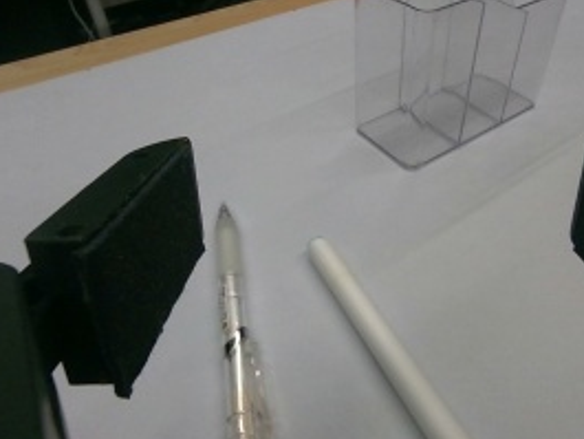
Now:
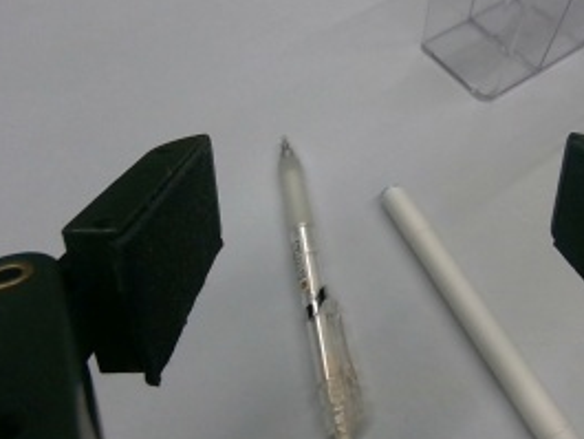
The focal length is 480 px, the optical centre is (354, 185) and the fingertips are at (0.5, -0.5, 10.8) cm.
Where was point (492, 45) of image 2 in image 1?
[416, 125]
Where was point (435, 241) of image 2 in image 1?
[353, 284]
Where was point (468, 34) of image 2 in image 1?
[397, 118]
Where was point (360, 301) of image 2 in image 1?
[280, 344]
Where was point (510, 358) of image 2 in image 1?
[421, 391]
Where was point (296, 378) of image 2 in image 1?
[209, 415]
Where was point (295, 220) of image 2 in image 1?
[224, 269]
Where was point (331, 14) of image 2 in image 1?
[279, 108]
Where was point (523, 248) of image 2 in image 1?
[441, 292]
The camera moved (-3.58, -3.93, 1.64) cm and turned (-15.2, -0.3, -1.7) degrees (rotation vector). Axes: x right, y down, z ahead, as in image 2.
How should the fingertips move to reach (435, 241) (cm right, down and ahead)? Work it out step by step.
Match in image 1: (353, 284)
Lens distortion: small
With the camera's turn undone = (353, 284) rotated by (15.2, 0.3, 1.7) degrees = (355, 155)
Shift in y = 155 - 241 = -86 px
Pixels from centre = 155 - 185 = -30 px
Depth = (focal length × move down - pixels from centre × move ahead) / shift = (480 × (-3.93) - (-30) × 1.64) / (-86) = (-1886.4 - (-49.2)) / (-86) = -1837.2 / (-86) = 21.4 cm
Right of the camera = (x - centre x) × depth / focal length = (435 - 354) × 21.4 / 480 = 3.6 cm
Down from the camera = (y - centre y) × depth / focal length = (241 - 185) × 21.4 / 480 = 2.5 cm
Offset = (right, down, depth) - fingertips = (3.6, 2.5, 21.4) - (0.5, -0.5, 10.8) = (3.1, 3.0, 10.6) cm
Between the fingers? no
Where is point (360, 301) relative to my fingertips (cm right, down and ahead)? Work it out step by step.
Match in image 1: (280, 344)
Lens distortion: small
With the camera's turn undone = (280, 344) rotated by (15.2, 0.3, 1.7) degrees = (284, 209)
Shift in y = 209 - 301 = -92 px
Pixels from centre = 209 - 185 = 24 px
Depth = (focal length × move down - pixels from centre × move ahead) / shift = (480 × (-3.93) - 24 × 1.64) / (-92) = (-1886.4 - 39.36) / (-92) = -1925.76 / (-92) = 20.9 cm
Right of the camera = (x - centre x) × depth / focal length = (360 - 354) × 20.9 / 480 = 0.3 cm
Down from the camera = (y - centre y) × depth / focal length = (301 - 185) × 20.9 / 480 = 5.1 cm
Offset = (right, down, depth) - fingertips = (0.3, 5.1, 20.9) - (0.5, -0.5, 10.8) = (-0.2, 5.6, 10.1) cm
Between the fingers? no
